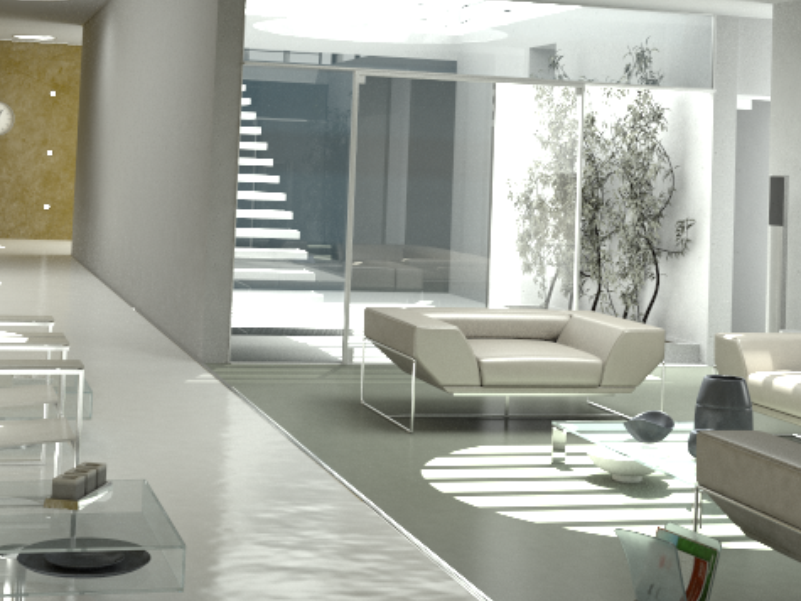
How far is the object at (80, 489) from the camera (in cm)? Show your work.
Endpoints: (44, 505), (106, 469)
True size ≈ 23.1 cm
Size in pixels = sqrt((106 - 44)^2 + (505 - 469)^2) = 72 px
Focal length ≈ 1500 px
Depth = focal length * true size / size in pixels = 1500 * 23.1 / 72 = 481.2 cm
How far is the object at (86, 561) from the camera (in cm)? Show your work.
Endpoints: (45, 568), (129, 564)
True size ≈ 25.1 cm
Size in pixels = sqrt((129 - 45)^2 + (568 - 564)^2) = 84 px
Depth = focal length * true size / size in pixels = 1500 * 25.1 / 84 = 448.2 cm
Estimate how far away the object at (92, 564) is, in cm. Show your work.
Endpoints: (20, 565), (149, 560)
True size ≈ 38.5 cm
Size in pixels = sqrt((149 - 20)^2 + (565 - 560)^2) = 129 px
Depth = focal length * true size / size in pixels = 1500 * 38.5 / 129 = 447.7 cm
